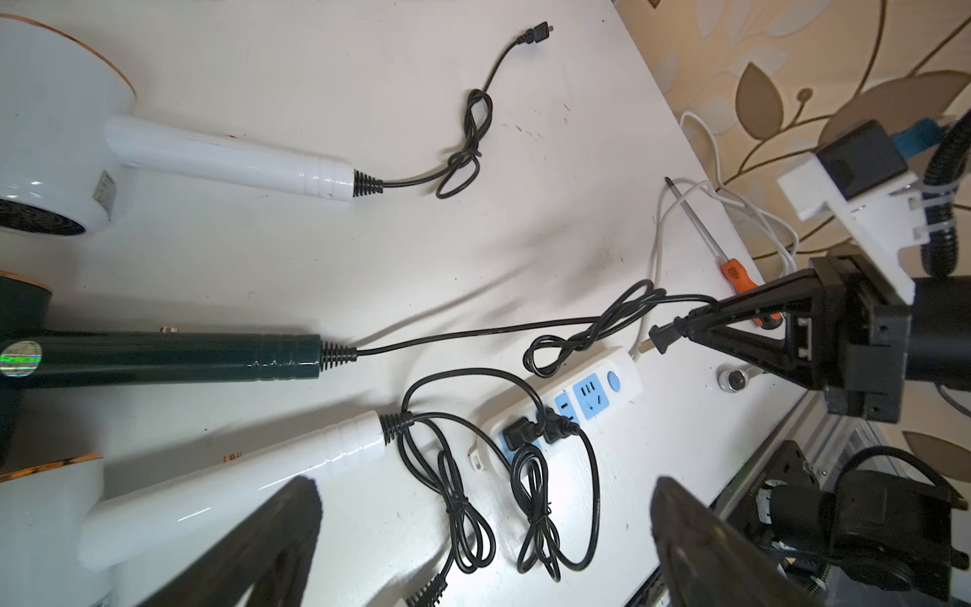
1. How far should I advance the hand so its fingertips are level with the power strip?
approximately 212 millimetres
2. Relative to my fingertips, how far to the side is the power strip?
right by 122 millimetres
